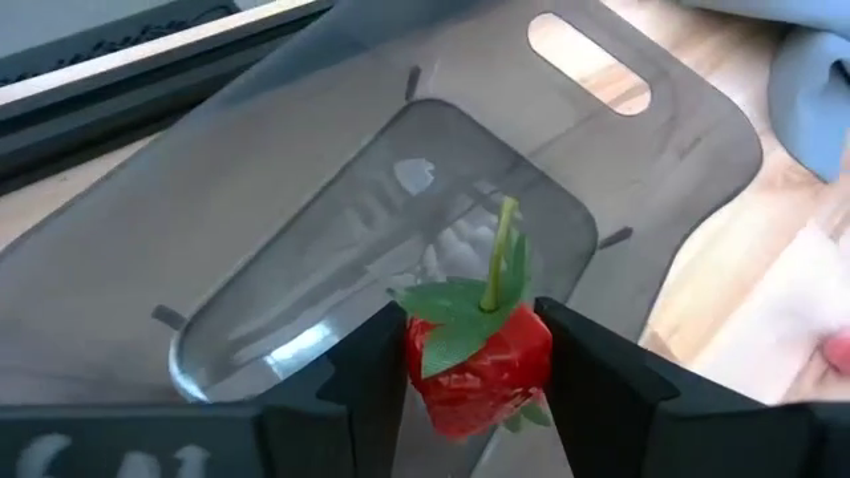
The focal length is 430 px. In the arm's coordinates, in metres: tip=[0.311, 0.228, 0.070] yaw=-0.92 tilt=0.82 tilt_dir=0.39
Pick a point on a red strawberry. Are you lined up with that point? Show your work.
Red strawberry: pixel (482, 357)
Spot straight below the gripper: (469, 318)
Error right in the picture ≈ -0.005 m, after correcting for the viewing angle (in raw pixels, the point is right of the landing spot)
Error up in the picture ≈ -0.014 m
Picture right, in the arm's axes = (cos(yaw), sin(yaw)) = (cos(-0.92), sin(-0.92)) = (0.606, -0.796)
Picture up, in the arm's axes = (-sin(yaw), cos(yaw)) = (0.796, 0.606)
Move = error right * picture right + error up * picture up = -0.005 * (0.606, -0.796) + (-0.014) * (0.796, 0.606) = (-0.014, -0.005) m
Goal = tip + move = (0.311, 0.228) + (-0.014, -0.005) = (0.297, 0.223) m
Distance to move = sqrt((-0.014)^2 + (-0.005)^2) = 0.015 m
Lined up (within 0.02 m)? 0.015 < 0.02, so yes
